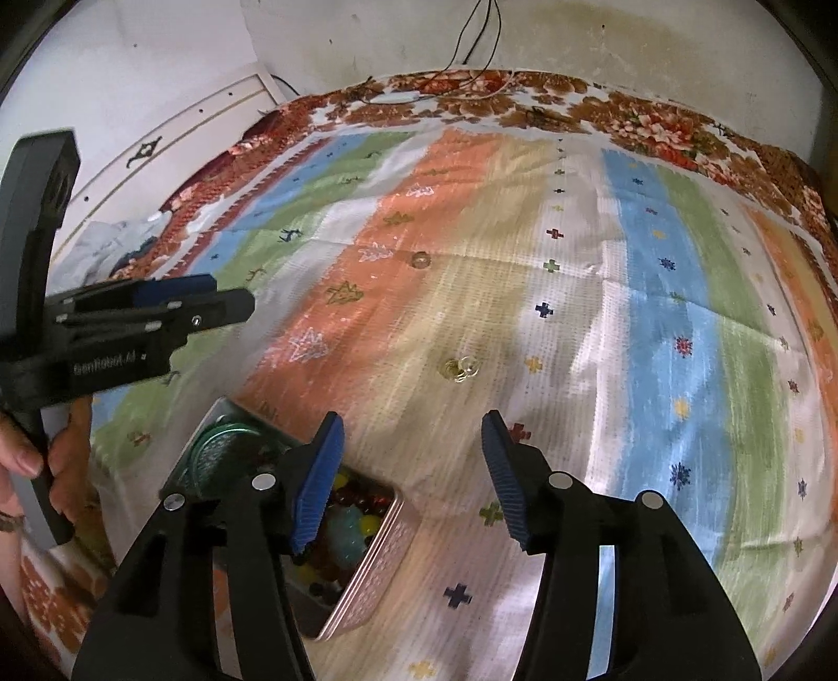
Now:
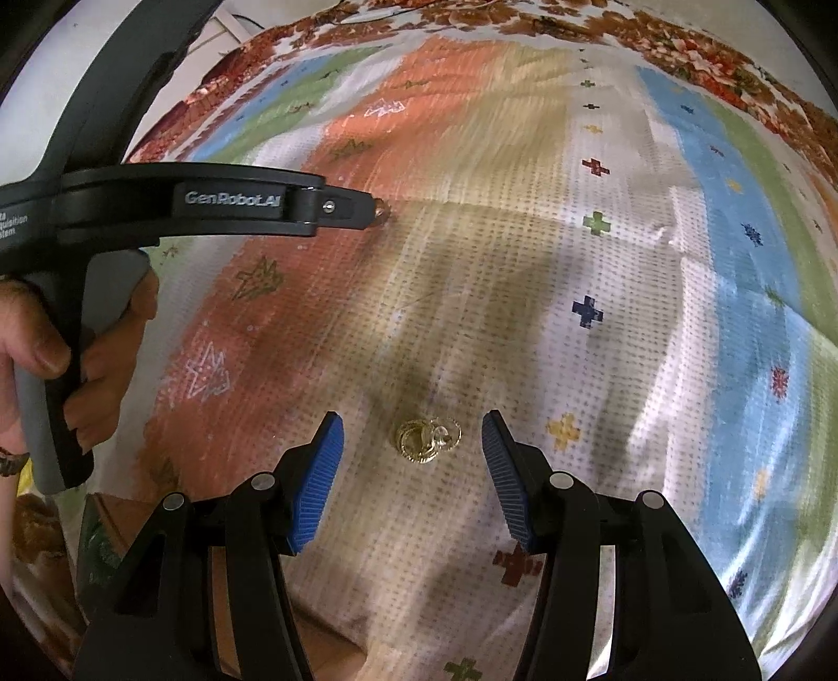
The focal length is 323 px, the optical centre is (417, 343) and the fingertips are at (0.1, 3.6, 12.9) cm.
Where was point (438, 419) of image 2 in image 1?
[465, 359]
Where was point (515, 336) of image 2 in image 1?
[505, 321]
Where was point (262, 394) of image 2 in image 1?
[356, 353]
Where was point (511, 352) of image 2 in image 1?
[503, 329]
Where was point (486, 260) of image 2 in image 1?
[488, 286]
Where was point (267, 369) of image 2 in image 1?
[359, 340]
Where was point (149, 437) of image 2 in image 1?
[249, 388]
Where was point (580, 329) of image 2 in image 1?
[540, 318]
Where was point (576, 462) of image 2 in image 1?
[542, 380]
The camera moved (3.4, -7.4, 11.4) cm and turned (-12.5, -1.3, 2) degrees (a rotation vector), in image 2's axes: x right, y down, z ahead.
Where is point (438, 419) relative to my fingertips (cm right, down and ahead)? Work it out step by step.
Same point in image 1: (465, 359)
Lens distortion: small
With the camera's turn undone = (465, 359) rotated by (12.5, 1.3, -2) degrees = (473, 286)
Shift in y = 286 − 419 = -133 px
Pixels from centre = 286 − 343 = -57 px
Depth = (focal length × move down − pixels from centre × move ahead) ÷ shift = (323 × (-7.4) − (-57) × 11.4) ÷ (-133) = (-2390.2 − (-649.8)) ÷ (-133) = -1740.4 ÷ (-133) = 13.1 cm
Right of the camera = (x − centre x) × depth ÷ focal length = (438 − 417) × 13.1 ÷ 323 = 0.9 cm
Down from the camera = (y − centre y) × depth ÷ focal length = (419 − 343) × 13.1 ÷ 323 = 3.1 cm
Offset = (right, down, depth) − fingertips = (0.9, 3.1, 13.1) − (0.1, 3.6, 12.9) = (0.8, -0.5, 0.2) cm
If I closed now, would that point be between the fingertips? yes
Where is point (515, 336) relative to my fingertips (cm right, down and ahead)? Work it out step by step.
Same point in image 1: (505, 321)
Lens distortion: small
With the camera's turn undone = (505, 321) rotated by (12.5, 1.3, -2) degrees = (515, 244)
Shift in y = 244 − 336 = -92 px
Pixels from centre = 244 − 343 = -99 px
Depth = (focal length × move down − pixels from centre × move ahead) ÷ shift = (323 × (-7.4) − (-99) × 11.4) ÷ (-92) = (-2390.2 − (-1128.6)) ÷ (-92) = -1261.6 ÷ (-92) = 13.7 cm
Right of the camera = (x − centre x) × depth ÷ focal length = (515 − 417) × 13.7 ÷ 323 = 4.2 cm
Down from the camera = (y − centre y) × depth ÷ focal length = (336 − 343) × 13.7 ÷ 323 = -0.3 cm
Offset = (right, down, depth) − fingertips = (4.2, -0.3, 13.7) − (0.1, 3.6, 12.9) = (4.1, -3.9, 0.8) cm
If I closed now, would that point be between the fingertips? no
